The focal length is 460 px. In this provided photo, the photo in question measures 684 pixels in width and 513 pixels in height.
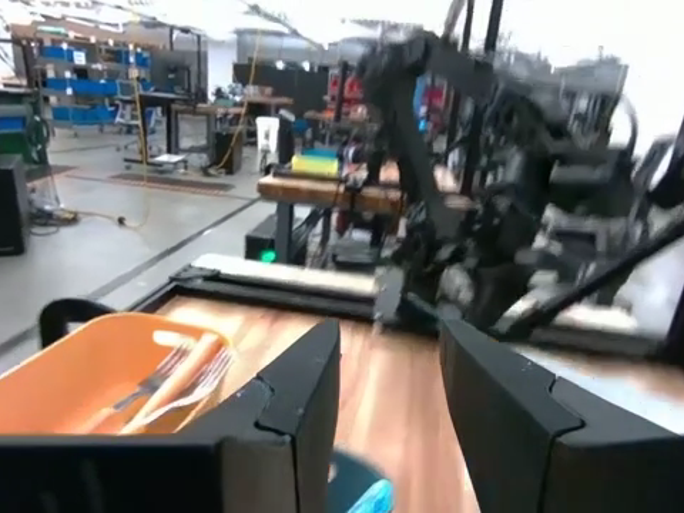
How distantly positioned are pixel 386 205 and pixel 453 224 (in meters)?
1.06

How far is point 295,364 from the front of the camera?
0.08 meters

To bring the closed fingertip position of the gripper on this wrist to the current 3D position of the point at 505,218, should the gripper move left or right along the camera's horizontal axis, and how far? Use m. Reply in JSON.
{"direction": "right", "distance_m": 0.159}

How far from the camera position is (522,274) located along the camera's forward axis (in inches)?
19.26

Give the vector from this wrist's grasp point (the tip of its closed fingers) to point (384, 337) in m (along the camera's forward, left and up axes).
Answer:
(0.527, -0.045, -0.091)

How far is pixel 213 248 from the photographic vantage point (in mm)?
3430

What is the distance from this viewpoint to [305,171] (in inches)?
72.61

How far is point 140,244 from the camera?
11.049ft

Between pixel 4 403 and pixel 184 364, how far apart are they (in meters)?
0.14

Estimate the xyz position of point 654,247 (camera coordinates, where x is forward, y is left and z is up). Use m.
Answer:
(0.575, -0.399, 0.012)

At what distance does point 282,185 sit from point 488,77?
1196mm

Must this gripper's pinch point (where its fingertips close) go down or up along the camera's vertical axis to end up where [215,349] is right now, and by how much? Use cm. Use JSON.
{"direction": "down", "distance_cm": 6.9}

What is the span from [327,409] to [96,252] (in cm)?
349.4

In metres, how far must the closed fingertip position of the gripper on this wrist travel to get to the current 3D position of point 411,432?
0.38

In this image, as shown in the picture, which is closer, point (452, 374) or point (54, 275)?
point (452, 374)

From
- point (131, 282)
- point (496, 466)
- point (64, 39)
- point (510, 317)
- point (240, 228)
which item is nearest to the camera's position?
point (496, 466)

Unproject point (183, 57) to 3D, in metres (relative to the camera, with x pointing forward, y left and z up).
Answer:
(5.154, 1.761, 2.205)

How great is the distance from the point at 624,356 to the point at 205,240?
130.09 inches

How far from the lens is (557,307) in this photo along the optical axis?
0.62 m

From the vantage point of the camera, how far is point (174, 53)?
5.14 metres

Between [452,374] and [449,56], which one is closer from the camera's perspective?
[452,374]

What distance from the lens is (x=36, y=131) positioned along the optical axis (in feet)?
12.46

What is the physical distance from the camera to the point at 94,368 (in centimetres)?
44.1

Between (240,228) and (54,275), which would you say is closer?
(54,275)

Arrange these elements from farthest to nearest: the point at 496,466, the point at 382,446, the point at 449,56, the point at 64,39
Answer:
the point at 64,39, the point at 449,56, the point at 382,446, the point at 496,466

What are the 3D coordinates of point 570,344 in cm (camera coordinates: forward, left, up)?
(62.7, -31.6, -12.1)

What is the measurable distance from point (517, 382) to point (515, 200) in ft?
1.49
